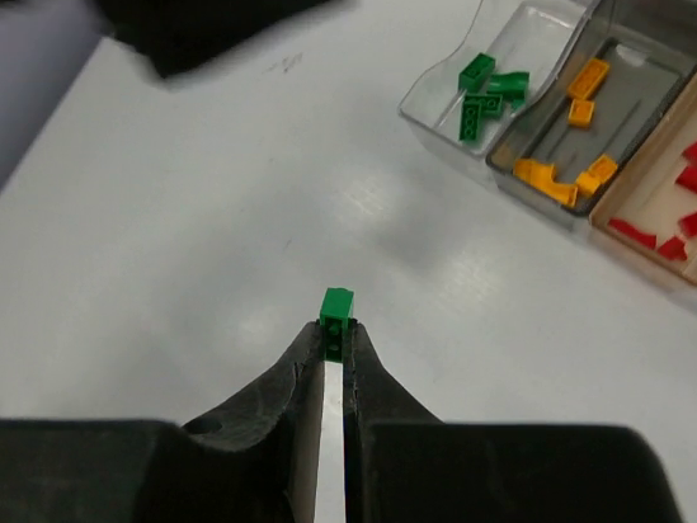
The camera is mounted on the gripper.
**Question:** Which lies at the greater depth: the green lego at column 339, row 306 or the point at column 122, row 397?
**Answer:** The point at column 122, row 397

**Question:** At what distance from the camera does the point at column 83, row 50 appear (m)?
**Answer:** 0.638 metres

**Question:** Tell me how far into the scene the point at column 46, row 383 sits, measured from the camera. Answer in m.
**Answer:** 0.550 metres

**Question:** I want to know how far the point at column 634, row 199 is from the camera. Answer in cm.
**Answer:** 37.7 centimetres

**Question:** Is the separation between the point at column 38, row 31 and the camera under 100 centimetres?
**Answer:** Yes

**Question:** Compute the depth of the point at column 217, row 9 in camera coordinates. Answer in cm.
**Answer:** 19.0 centimetres

